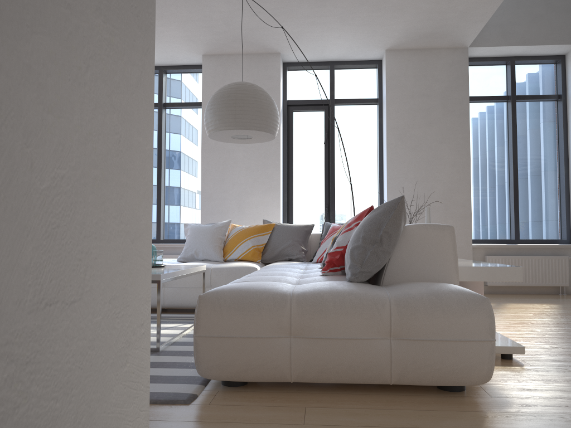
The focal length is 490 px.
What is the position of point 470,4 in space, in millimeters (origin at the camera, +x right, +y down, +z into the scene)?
(1850, -2095, 4935)

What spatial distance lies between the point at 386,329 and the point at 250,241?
2.94 m

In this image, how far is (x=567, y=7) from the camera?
19.6 ft

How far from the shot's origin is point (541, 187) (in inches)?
249

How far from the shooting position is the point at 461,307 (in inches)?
79.2

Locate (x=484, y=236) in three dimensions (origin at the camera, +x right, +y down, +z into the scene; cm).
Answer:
(256, 29, 635)

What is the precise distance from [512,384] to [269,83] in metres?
4.82

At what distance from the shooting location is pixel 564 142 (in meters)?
6.22

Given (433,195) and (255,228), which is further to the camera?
(433,195)

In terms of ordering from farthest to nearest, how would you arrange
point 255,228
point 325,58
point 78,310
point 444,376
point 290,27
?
point 325,58
point 290,27
point 255,228
point 444,376
point 78,310

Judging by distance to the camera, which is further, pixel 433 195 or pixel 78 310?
pixel 433 195

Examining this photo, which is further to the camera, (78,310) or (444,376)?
(444,376)

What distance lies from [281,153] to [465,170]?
7.42 ft

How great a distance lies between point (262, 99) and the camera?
374cm

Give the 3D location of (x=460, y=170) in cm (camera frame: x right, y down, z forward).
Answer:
(211, -52, 596)

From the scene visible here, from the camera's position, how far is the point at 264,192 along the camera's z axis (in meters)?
6.13

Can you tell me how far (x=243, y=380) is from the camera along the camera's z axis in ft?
6.82

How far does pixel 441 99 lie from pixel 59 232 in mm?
6290

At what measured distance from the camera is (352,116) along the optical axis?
6566 mm

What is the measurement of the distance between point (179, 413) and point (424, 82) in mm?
5274

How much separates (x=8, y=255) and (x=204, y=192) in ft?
19.9

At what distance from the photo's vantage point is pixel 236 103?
144 inches

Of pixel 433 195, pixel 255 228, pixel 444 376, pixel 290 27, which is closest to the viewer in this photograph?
pixel 444 376
